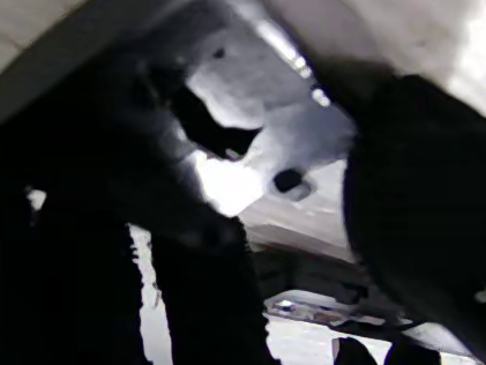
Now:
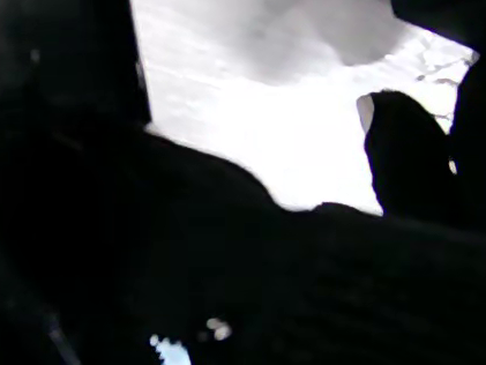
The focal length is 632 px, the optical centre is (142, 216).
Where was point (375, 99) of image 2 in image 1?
[342, 341]
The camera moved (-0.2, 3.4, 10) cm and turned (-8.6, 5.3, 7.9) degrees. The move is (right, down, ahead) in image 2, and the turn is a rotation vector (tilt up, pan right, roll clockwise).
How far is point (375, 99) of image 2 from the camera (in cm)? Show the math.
In image 1: (342, 341)
Lens distortion: small
Corrected for the turn = (342, 341) rotated by (8.6, -5.3, -7.9) degrees = (285, 219)
Disparity in y = 219 - 99 = 120 px
Pixels from centre = 219 - 216 = 3 px
Depth = (focal length * move down - pixels from centre * move ahead) / disparity = (632 * 3.4 - 3 * 10) / 120 = (2148.8 - 30) / 120 = 2118.8 / 120 = 17.7 cm
